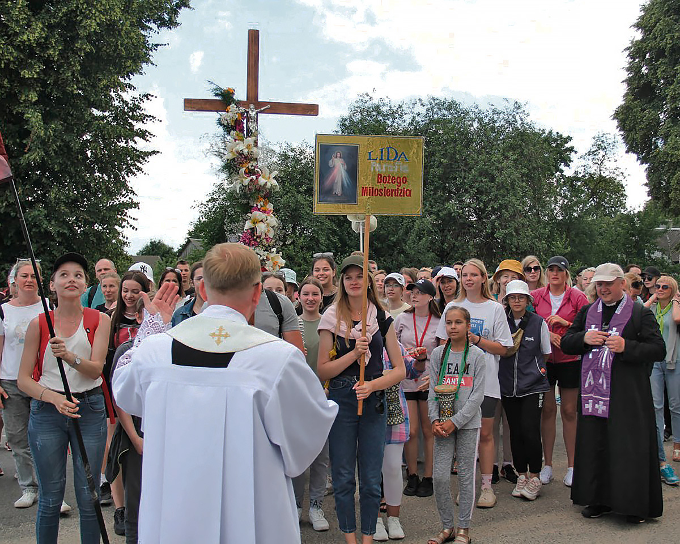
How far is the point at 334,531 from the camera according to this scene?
5301mm

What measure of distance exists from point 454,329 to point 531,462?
5.74 ft

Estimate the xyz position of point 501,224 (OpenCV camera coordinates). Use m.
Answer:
(6.61, -1.96, 26.06)

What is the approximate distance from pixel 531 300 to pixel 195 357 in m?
4.90

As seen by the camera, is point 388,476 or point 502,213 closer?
point 388,476

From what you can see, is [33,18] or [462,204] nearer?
[33,18]

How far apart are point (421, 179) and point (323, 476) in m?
2.69

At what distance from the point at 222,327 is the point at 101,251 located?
61.9 feet

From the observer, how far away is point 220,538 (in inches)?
93.7

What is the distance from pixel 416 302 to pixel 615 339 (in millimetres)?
1974

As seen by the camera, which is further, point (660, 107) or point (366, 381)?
point (660, 107)

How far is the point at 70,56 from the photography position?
56.6 ft

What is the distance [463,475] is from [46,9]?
57.2 ft

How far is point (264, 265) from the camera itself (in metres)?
6.95

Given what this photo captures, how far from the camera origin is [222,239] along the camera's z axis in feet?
29.4

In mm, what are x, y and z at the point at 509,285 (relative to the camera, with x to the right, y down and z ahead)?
(1687, 132, 6316)

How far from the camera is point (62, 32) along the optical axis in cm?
1730

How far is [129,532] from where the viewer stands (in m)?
4.07

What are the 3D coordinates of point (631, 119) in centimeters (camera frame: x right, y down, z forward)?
(1295, -678, 2822)

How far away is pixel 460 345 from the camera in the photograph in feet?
17.7

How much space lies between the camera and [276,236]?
314 inches

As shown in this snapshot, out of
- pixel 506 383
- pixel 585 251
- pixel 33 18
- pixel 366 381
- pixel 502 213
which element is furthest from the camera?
pixel 585 251

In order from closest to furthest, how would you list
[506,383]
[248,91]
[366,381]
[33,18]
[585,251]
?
[366,381] → [506,383] → [248,91] → [33,18] → [585,251]
